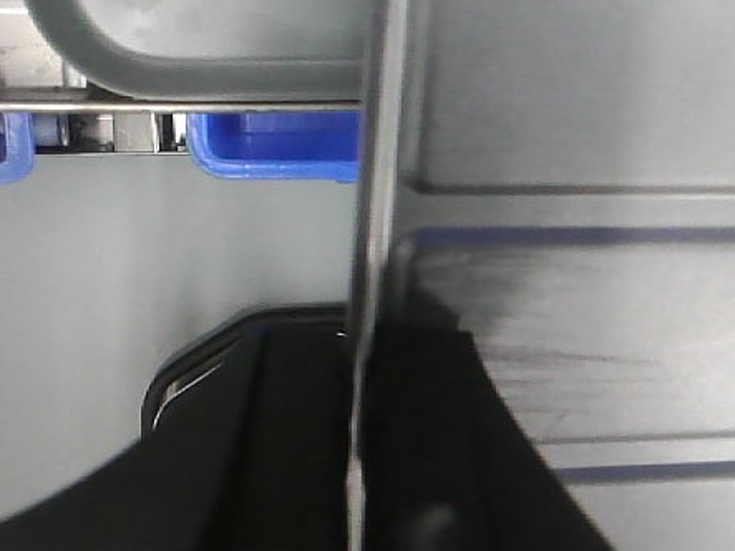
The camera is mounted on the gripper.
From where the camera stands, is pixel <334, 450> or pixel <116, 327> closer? Pixel <334, 450>, by the look of it.
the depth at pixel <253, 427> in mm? It's about 90 millimeters away.
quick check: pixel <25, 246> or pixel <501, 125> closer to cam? pixel <501, 125>
